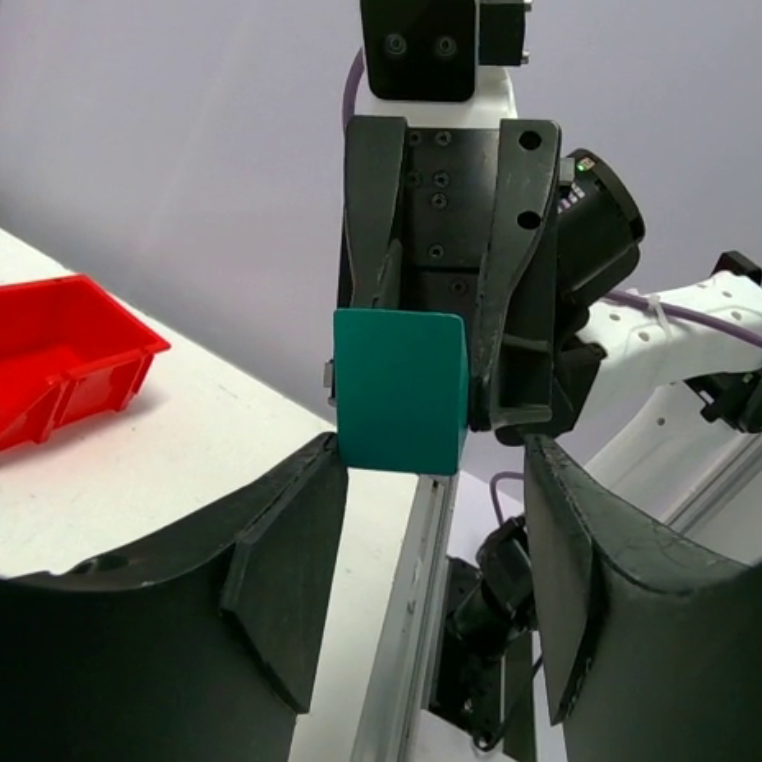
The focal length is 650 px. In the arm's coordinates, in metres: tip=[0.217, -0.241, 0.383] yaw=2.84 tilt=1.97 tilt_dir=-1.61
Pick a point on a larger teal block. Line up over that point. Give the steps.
Larger teal block: at (399, 360)
Where the gripper would land: (432, 446)
Gap right in the image ≈ -0.018 m
Gap up in the image ≈ -0.015 m, ignoring height (the point only appears above the landing spot because of the viewpoint)
Image right, in the arm's axes = (cos(yaw), sin(yaw)) = (cos(2.84), sin(2.84)) = (-0.955, 0.297)
Image up, in the arm's axes = (-sin(yaw), cos(yaw)) = (-0.297, -0.955)
Move = gap right * image right + gap up * image up = -0.018 * (-0.955, 0.297) + (-0.015) * (-0.297, -0.955) = (0.022, 0.009) m
Target = tip + move = (0.217, -0.241) + (0.022, 0.009) = (0.239, -0.232) m
Length of the move = sqrt(0.022^2 + 0.009^2) = 0.024 m
Already lined up (within 0.02 m)? 0.024 >= 0.02, so no
